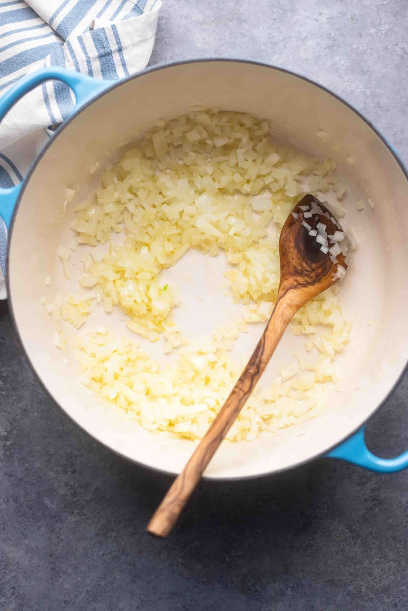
The spoon handle at (222, 419) vs the wooden spoon: which is larger in real life?
Answer:
wooden spoon
What distance is the wooden spoon from the camera at (centimeters)? Leave out the unit.
Answer:
57.6
